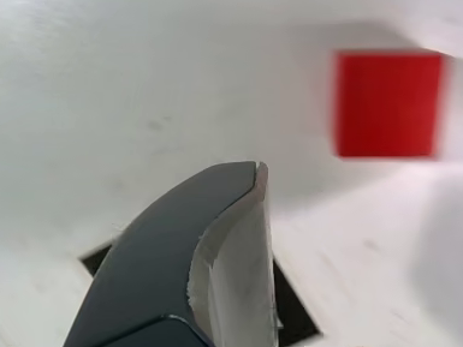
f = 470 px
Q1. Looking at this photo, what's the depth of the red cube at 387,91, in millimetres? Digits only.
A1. 177

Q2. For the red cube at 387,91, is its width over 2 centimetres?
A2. Yes

